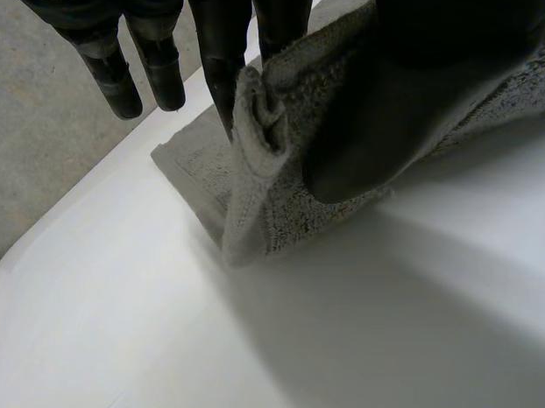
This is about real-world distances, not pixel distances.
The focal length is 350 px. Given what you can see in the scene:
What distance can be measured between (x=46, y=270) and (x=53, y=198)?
23.1 centimetres

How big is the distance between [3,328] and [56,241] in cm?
12.7

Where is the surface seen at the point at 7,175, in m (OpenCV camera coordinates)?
(-0.443, -0.048, 0.572)

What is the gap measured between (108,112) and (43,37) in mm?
141

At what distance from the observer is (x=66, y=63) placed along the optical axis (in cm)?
56.6

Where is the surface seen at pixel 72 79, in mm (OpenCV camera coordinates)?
(-337, -210, 577)

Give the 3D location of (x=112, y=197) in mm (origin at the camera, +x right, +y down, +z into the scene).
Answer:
(-219, -9, 470)

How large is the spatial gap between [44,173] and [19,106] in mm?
114

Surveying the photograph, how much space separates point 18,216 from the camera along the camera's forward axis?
0.60m

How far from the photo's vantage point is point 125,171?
51.2 cm

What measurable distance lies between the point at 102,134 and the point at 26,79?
13.5 cm

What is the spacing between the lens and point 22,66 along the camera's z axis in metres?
0.54

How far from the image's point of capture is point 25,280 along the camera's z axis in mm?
452

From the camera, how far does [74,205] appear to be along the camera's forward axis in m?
0.55

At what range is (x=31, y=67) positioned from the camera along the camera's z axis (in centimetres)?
54.6

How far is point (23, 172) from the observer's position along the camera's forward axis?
0.58 meters

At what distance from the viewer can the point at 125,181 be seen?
48.1 cm

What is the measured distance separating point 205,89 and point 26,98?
11.37 inches
